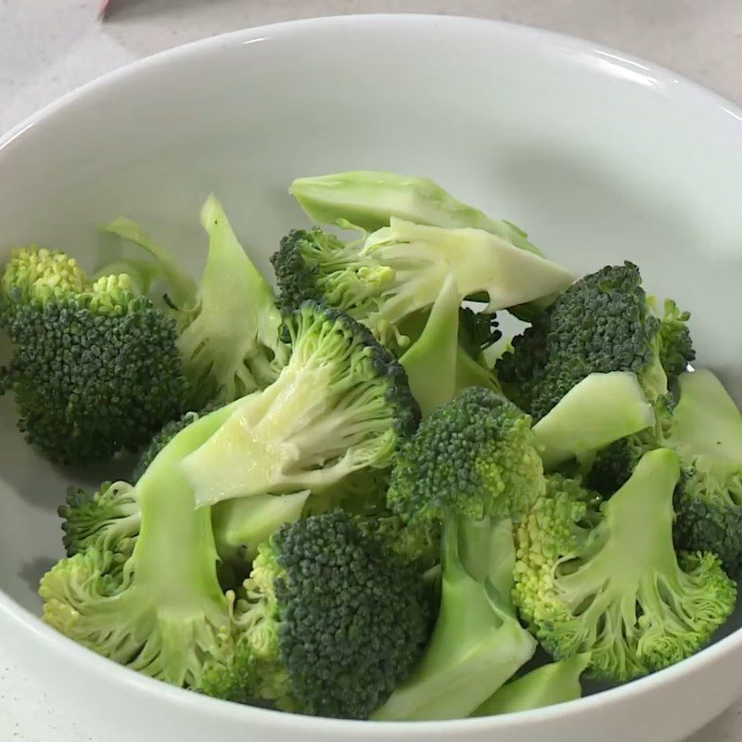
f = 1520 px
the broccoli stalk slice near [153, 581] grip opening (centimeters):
4.0
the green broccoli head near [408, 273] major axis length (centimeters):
7.7
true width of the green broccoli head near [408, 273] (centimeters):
3.2
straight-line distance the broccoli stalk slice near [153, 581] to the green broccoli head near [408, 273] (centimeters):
10.7
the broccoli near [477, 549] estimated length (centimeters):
7.6
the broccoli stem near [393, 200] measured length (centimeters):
7.1
